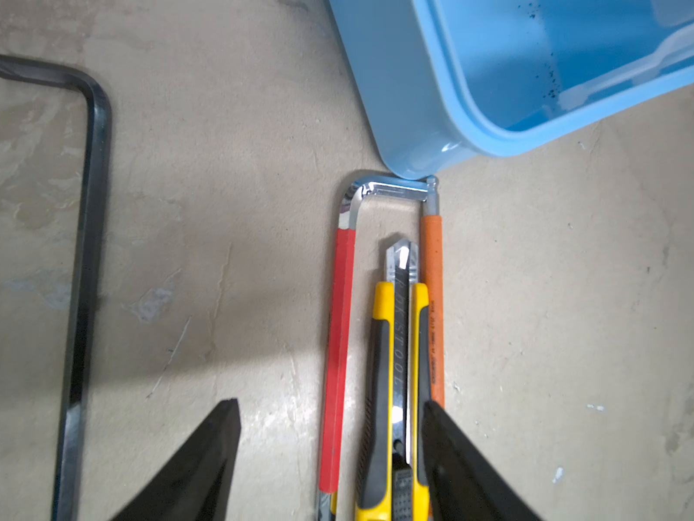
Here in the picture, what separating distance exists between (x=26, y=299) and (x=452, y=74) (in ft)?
0.637

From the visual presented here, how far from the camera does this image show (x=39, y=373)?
0.404 ft

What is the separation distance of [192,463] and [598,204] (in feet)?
0.885

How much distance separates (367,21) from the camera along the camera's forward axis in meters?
0.125

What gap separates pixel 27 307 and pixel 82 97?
9.4cm

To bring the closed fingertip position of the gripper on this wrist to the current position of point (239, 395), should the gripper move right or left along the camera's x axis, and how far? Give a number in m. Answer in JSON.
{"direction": "left", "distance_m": 0.048}

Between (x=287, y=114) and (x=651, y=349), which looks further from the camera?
(x=651, y=349)

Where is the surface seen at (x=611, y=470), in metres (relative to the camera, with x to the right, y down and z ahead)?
(0.181, 0.134, 0.217)

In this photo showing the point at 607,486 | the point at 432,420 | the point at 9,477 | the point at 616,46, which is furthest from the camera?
the point at 607,486

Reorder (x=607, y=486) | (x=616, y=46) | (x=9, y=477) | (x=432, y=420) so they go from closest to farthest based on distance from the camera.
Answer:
1. (x=432, y=420)
2. (x=9, y=477)
3. (x=616, y=46)
4. (x=607, y=486)

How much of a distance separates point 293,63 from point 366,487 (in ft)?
0.691

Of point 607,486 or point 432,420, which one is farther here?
point 607,486

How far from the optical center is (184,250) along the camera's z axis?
0.457ft

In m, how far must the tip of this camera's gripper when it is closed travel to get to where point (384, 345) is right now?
0.065

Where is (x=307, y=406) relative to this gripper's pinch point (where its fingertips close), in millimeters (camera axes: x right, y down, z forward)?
(-14, 25, 62)

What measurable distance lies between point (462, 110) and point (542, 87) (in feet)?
0.486

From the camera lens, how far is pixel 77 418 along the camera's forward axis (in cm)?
12.4

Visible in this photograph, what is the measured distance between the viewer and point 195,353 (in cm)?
14.1

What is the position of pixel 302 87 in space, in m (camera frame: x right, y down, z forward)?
(-0.025, -0.088, 0.155)

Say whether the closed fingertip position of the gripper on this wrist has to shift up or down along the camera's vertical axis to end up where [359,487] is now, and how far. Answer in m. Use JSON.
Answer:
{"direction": "down", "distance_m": 0.062}

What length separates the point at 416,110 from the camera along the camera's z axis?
0.113 m

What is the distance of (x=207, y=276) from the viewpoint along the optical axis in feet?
0.467

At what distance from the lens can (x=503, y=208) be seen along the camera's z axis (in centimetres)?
19.2

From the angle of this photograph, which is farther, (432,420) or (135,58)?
(135,58)

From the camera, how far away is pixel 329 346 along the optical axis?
15.3 centimetres

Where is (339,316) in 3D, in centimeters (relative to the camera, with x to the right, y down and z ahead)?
(-0.5, 2.7, 15.3)

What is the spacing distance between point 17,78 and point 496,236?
25.8 centimetres
